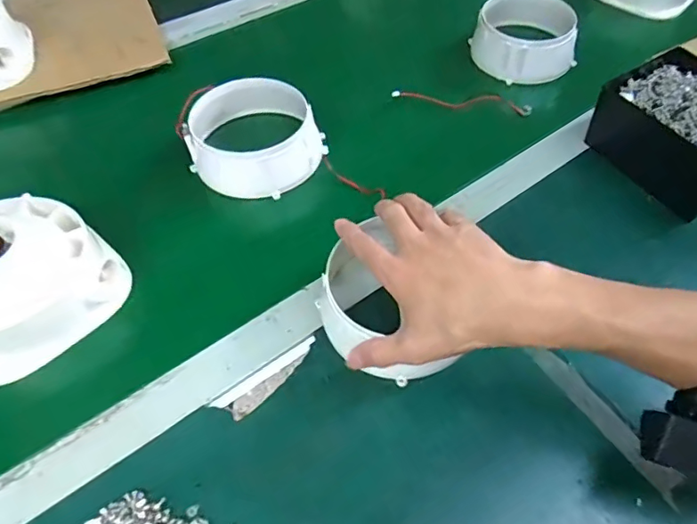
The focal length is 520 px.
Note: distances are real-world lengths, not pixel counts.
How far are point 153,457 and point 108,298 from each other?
14.0 cm

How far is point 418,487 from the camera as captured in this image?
13.56 inches

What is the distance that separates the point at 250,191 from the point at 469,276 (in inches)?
10.64

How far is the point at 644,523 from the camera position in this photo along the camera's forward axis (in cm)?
31.6

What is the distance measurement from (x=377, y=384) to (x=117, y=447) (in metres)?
0.181

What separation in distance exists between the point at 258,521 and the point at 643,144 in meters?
0.453

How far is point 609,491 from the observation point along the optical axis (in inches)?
13.02

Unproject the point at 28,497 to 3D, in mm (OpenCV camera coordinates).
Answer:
(-201, 150, 360)

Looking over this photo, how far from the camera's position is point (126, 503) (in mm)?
351

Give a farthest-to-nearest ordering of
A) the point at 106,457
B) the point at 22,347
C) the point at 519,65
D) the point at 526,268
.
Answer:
1. the point at 519,65
2. the point at 22,347
3. the point at 106,457
4. the point at 526,268

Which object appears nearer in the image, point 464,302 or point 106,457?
point 464,302

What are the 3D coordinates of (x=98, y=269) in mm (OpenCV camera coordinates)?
(-195, 6, 438)

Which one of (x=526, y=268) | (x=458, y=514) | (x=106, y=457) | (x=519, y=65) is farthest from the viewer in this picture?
(x=519, y=65)

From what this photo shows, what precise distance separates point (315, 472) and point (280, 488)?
2.4cm

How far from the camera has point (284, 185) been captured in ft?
1.678

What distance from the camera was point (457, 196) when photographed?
0.489m

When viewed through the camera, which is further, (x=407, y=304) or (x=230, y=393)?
(x=230, y=393)

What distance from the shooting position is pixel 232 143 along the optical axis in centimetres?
56.0

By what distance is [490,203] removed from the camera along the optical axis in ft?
1.575

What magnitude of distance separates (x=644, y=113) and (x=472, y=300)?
0.294 meters

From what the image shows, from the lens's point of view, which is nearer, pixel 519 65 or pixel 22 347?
pixel 22 347

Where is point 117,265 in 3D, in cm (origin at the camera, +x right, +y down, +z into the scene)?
(-19.0, 0.2, 45.9)

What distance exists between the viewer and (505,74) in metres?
0.599
